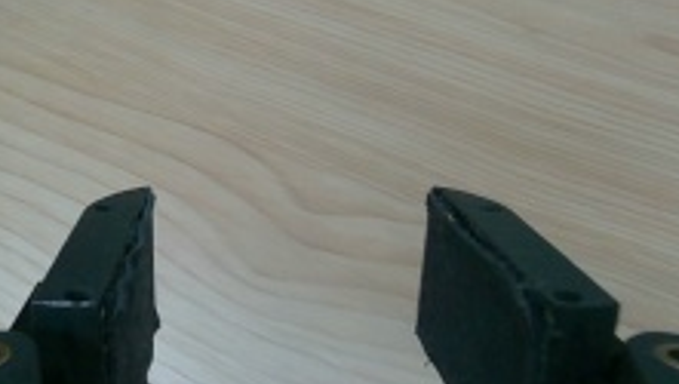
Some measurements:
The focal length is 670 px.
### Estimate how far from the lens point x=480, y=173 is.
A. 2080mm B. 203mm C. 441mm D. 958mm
B

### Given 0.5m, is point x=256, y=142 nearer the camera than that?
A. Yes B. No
A

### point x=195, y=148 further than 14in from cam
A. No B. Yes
A

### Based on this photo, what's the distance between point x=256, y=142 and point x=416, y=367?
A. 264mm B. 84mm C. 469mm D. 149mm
B

